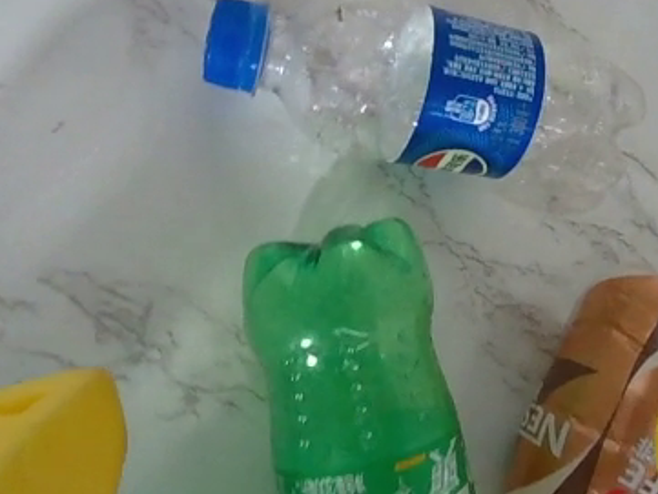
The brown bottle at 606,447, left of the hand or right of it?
right
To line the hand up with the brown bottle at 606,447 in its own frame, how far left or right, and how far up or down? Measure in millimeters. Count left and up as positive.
(-72, -121)
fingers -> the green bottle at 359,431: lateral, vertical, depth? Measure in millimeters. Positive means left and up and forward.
(+9, -88, +75)
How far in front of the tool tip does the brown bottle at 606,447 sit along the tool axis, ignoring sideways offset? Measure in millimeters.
98
